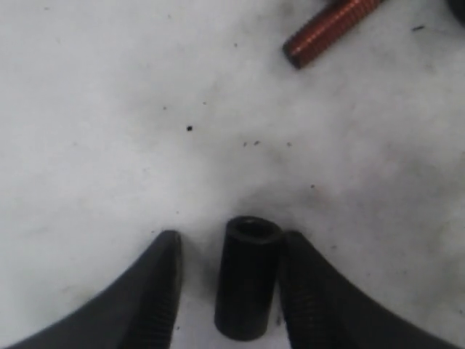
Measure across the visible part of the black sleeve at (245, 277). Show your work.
Actual size ≈ 1.7 cm
Endpoints: (218, 274), (274, 282)
Size in the image = √((274 - 218)² + (282 - 274)²) = 57 px
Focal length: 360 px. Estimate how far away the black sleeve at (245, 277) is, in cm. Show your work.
Distance = focal length · actual size / size in the image = 360 · 1.7 / 57 = 10.7 cm
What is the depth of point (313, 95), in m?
0.105
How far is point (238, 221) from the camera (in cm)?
11.0
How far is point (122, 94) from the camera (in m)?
0.104
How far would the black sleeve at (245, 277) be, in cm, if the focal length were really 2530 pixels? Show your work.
Distance = focal length · actual size / size in the image = 2530 · 1.7 / 57 = 75.5 cm
